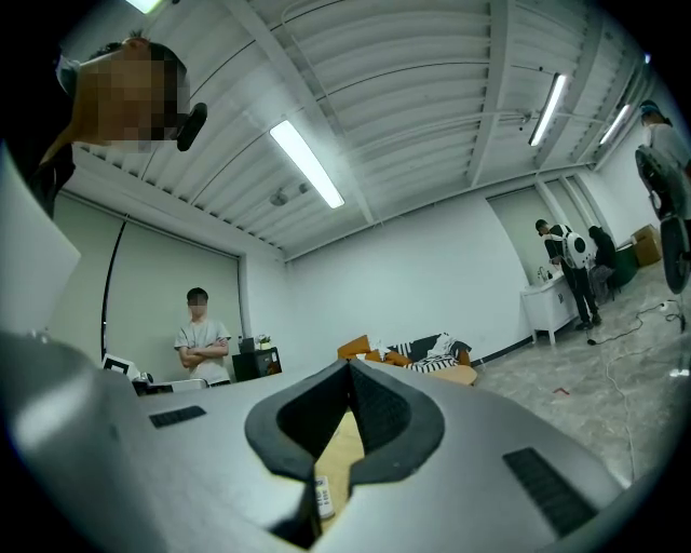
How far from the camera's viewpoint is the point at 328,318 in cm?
282.9

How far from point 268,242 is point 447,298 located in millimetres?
3217

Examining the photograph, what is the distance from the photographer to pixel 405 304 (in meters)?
2.45

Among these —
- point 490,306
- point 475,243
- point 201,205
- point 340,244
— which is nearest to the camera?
point 201,205

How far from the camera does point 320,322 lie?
2.86m

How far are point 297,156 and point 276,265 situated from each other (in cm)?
225.7

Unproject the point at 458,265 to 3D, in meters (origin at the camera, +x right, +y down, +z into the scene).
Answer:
(1.738, -0.207, 2.272)

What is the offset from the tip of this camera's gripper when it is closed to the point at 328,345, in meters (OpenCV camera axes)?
(-0.319, 1.111, 2.611)

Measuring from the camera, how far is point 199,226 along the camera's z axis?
65.08 inches

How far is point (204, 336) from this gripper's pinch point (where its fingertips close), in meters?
1.64

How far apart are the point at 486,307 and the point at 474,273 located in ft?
1.78

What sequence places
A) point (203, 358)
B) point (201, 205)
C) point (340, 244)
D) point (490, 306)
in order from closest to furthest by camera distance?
point (203, 358) → point (201, 205) → point (490, 306) → point (340, 244)

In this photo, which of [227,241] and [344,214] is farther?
[344,214]

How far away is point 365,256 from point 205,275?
8.224ft

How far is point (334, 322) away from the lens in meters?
2.78

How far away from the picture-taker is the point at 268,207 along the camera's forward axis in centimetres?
208.7

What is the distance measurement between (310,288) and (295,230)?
1.12 m

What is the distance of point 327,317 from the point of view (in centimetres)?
284.3

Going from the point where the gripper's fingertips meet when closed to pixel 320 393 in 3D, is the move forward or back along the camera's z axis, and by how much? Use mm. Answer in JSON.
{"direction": "back", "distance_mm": 29}

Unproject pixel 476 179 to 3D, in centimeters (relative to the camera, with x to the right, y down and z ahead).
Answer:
(212.2, -162.0, 202.2)

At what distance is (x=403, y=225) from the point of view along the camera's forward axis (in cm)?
271.7

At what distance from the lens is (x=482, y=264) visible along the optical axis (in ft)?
7.00

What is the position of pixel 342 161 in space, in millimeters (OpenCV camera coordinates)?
(-49, -1227, 1499)

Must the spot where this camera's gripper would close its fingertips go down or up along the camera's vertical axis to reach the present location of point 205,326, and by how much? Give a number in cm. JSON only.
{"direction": "down", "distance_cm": 37.6}

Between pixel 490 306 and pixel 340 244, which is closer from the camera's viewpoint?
pixel 490 306

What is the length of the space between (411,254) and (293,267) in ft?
7.68

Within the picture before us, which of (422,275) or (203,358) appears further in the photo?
(422,275)
